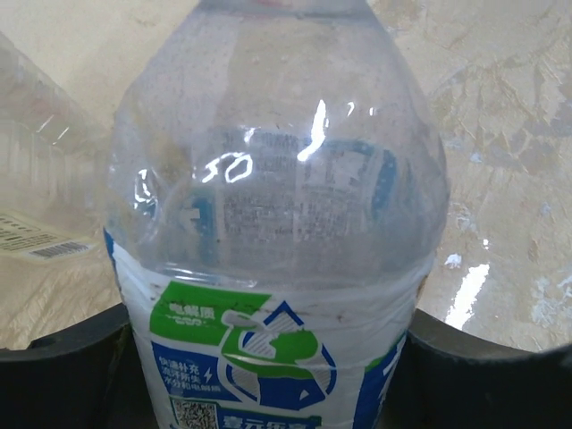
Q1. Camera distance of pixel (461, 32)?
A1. Its depth is about 11.1 in.

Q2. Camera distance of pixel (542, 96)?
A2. Its depth is about 10.0 in.

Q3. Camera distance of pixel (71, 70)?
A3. Its depth is about 12.5 in.

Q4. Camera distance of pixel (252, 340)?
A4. Its depth is about 2.6 in.

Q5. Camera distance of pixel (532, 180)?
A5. Its depth is about 9.1 in.

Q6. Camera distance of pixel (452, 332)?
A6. Its depth is about 3.2 in.

